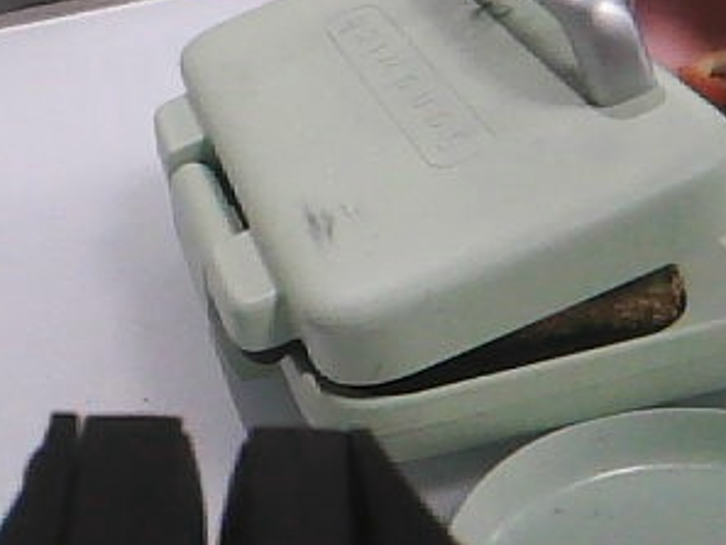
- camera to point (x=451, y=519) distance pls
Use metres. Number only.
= 0.442
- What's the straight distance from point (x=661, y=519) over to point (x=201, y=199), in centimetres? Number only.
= 21.7
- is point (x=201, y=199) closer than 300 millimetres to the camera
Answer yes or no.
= no
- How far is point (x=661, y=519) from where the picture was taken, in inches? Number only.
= 17.4
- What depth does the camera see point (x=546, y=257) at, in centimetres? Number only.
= 40.5
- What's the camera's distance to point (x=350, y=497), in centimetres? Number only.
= 10.2
